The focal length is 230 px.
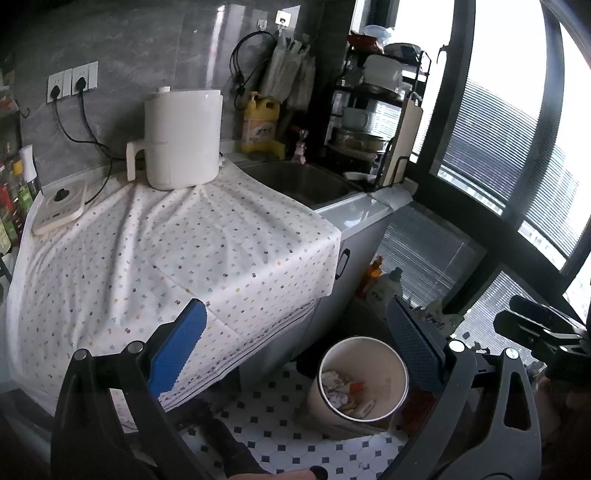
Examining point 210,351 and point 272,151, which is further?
point 272,151

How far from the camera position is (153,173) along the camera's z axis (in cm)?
47.4

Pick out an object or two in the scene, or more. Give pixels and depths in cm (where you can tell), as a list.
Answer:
- white bin [363, 380]: 60.6 cm
- black-and-white tiled floor [296, 439]
- white air fryer [183, 138]: 44.8 cm
- dotted cloth [177, 251]: 35.9 cm

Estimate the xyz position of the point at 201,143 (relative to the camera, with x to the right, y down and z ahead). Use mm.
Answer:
(-229, -227, 487)

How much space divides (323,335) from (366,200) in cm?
83.0

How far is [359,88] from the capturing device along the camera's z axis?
680mm

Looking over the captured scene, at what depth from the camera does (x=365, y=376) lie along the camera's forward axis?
0.599 meters

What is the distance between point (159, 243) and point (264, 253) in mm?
199

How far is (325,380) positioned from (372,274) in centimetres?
54.7

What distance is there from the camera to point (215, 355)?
372mm

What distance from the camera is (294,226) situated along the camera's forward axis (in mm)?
473

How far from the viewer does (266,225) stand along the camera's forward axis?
1.539ft

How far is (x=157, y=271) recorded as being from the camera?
0.315 metres

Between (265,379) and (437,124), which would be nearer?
(437,124)

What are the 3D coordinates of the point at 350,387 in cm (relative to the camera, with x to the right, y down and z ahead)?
(17.8, 48.8, 60.5)

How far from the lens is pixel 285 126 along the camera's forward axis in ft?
2.879

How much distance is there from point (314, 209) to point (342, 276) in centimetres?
29.8

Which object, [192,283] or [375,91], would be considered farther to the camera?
[375,91]
